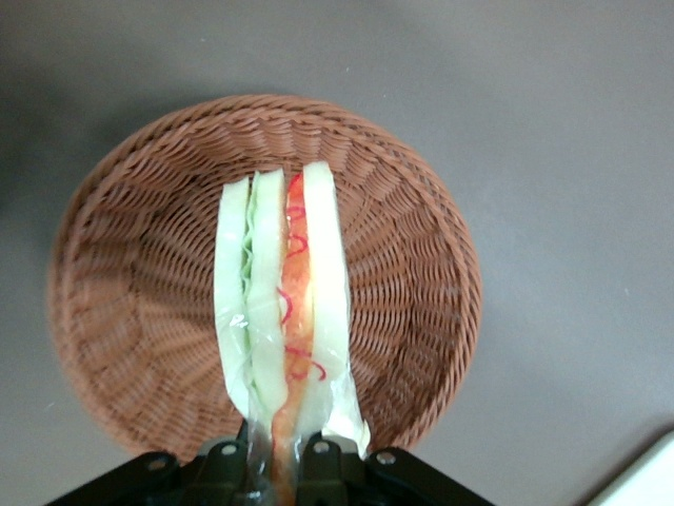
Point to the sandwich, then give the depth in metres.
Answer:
[282,317], 0.125 metres

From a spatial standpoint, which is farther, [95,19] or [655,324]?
[655,324]

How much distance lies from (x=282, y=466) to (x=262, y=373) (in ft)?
0.088

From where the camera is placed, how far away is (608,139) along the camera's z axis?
1.061ft

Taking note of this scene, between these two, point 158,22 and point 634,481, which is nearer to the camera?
point 158,22

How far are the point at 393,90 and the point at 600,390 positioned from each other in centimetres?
33.2

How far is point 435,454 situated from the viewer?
38.3cm

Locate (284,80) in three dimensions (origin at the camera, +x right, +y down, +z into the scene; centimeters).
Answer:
(-4.0, -12.8, 29.3)

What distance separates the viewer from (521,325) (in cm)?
35.7

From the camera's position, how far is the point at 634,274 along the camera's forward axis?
35.4 centimetres

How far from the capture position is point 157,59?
283mm

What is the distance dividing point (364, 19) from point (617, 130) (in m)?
0.216

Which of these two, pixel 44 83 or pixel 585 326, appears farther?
pixel 585 326

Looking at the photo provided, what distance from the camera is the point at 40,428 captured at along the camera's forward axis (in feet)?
1.130

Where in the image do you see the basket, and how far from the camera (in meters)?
(127,306), 0.308 meters

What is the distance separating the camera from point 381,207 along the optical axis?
1.011ft

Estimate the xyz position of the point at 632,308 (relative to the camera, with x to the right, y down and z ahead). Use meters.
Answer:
(0.261, 0.045, 0.362)

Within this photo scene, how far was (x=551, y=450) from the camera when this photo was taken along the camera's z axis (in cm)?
39.3

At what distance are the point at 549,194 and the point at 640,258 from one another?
0.106 m
